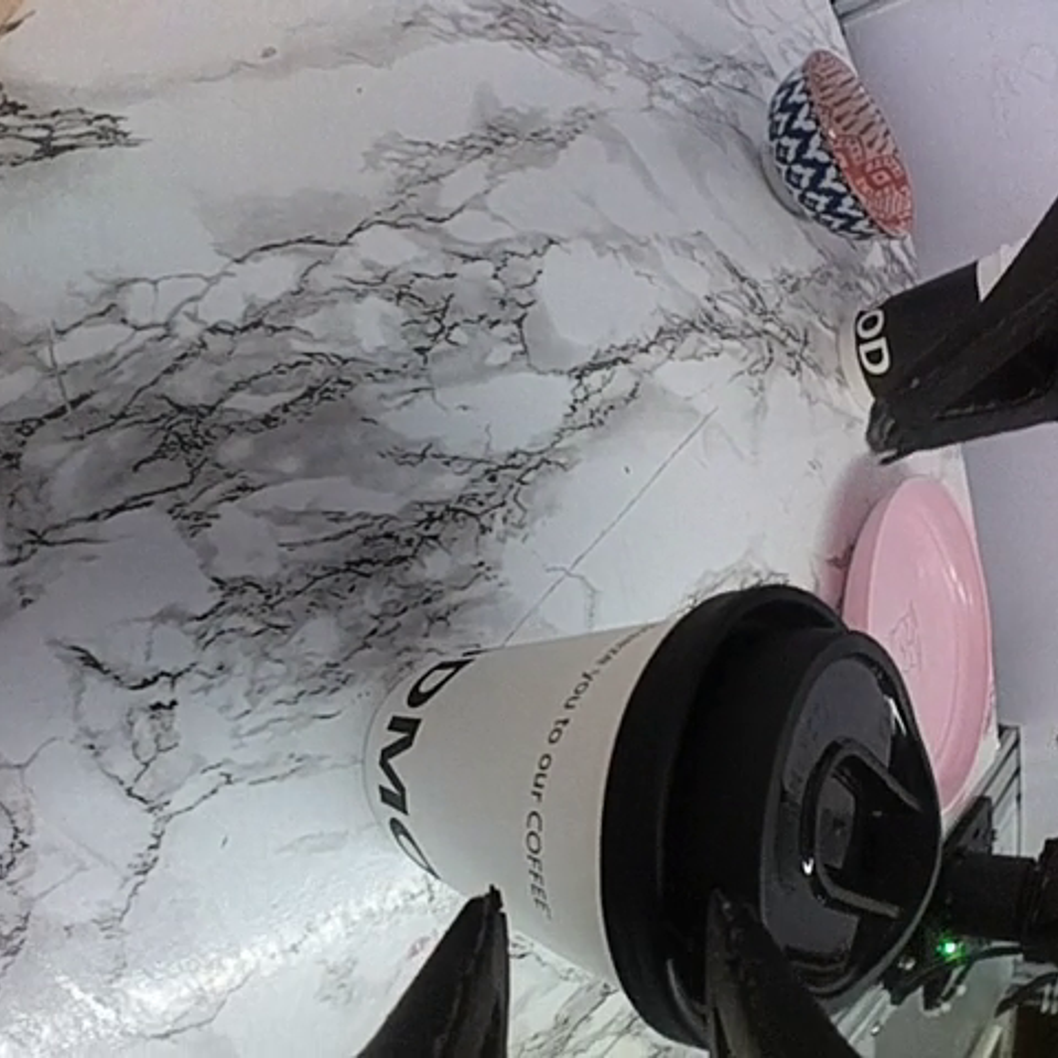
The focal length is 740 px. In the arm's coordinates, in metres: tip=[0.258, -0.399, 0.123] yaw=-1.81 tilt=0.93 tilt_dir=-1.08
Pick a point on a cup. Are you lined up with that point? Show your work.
Cup: pixel (609, 776)
Spot straight below the gripper: (603, 928)
Offset right in the image ≈ 0.007 m
Offset up in the image ≈ 0.020 m
Image right, in the arm's axes = (cos(yaw), sin(yaw)) = (cos(-1.81), sin(-1.81)) = (-0.237, -0.972)
Image up, in the arm's axes = (-sin(yaw), cos(yaw)) = (0.972, -0.237)
Move = offset right · image right + offset up · image up = 0.007 · (-0.237, -0.972) + 0.020 · (0.972, -0.237) = (0.018, -0.012) m
Goal = tip + move = (0.258, -0.399) + (0.018, -0.012) = (0.276, -0.411) m
Distance to move = √(0.018² + (-0.012)²) = 0.022 m
Lined up (within 0.02 m)? 0.022 ≥ 0.02, so no
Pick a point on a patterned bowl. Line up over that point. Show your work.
Patterned bowl: pixel (834, 166)
Spot straight below the gripper: (603, 928)
Offset right in the image ≈ 0.221 m
Offset up in the image ≈ 0.267 m
Image right, in the arm's axes = (cos(yaw), sin(yaw)) = (cos(-1.81), sin(-1.81)) = (-0.237, -0.972)
Image up, in the arm's axes = (-sin(yaw), cos(yaw)) = (0.972, -0.237)
Move = offset right · image right + offset up · image up = 0.221 · (-0.237, -0.972) + 0.267 · (0.972, -0.237) = (0.207, -0.278) m
Goal = tip + move = (0.258, -0.399) + (0.207, -0.278) = (0.465, -0.677) m
Distance to move = √(0.207² + (-0.278)²) = 0.347 m
Lined up before moving (within 0.02 m)? 0.347 ≥ 0.02, so no
